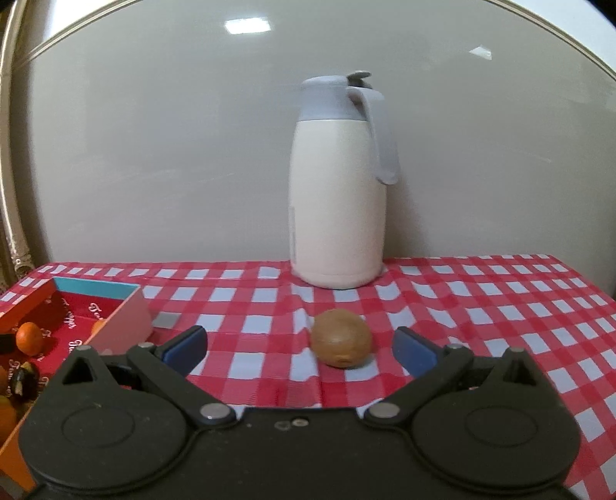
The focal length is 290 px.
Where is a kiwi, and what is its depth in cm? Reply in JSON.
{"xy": [341, 343], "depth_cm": 22.0}
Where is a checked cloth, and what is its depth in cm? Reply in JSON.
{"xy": [481, 300], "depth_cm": 31.1}
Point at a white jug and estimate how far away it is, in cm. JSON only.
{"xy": [337, 185], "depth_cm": 30.4}
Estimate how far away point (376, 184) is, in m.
0.31
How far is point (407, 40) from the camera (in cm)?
33.6
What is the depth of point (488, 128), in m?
0.38
